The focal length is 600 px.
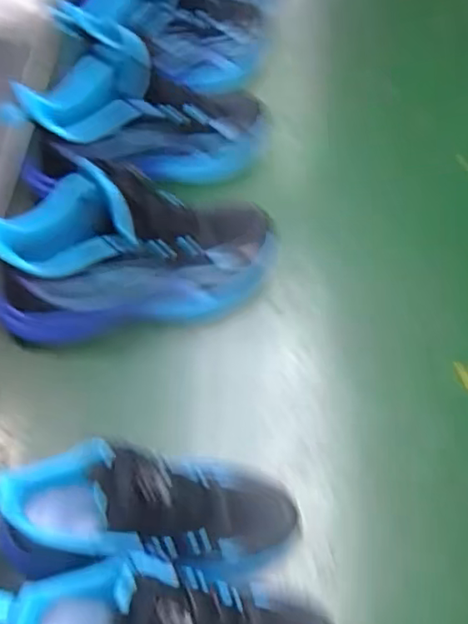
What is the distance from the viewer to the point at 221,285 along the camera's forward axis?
0.58m

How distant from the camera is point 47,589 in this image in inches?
14.95

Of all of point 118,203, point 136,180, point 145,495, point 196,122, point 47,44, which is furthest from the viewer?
point 47,44

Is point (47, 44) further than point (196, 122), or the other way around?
point (47, 44)

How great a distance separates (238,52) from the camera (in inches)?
30.28

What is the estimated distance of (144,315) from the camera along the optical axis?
568 mm

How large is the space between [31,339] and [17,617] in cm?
25.9

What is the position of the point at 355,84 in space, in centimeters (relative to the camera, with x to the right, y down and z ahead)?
(16.8, -31.5, 86.0)

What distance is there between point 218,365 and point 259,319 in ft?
0.23

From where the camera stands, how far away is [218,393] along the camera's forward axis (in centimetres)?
56.0

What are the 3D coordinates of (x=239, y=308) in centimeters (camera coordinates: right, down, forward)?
(0.5, -0.3, 60.3)

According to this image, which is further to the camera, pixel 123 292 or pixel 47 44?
pixel 47 44

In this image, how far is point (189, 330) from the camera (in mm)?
586

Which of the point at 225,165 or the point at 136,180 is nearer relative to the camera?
the point at 136,180

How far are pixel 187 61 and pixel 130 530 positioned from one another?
1.813 feet

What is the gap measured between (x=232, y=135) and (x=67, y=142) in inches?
7.39

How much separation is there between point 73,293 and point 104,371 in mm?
82

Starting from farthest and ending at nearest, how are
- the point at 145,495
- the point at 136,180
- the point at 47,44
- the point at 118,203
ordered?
the point at 47,44
the point at 136,180
the point at 118,203
the point at 145,495

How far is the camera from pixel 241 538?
445mm

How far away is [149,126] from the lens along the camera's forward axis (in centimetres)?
62.2

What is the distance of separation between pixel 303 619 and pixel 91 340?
11.82 inches

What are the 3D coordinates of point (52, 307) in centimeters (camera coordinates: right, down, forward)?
(-16.1, -0.4, 53.0)

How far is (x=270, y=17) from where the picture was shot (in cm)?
85.3
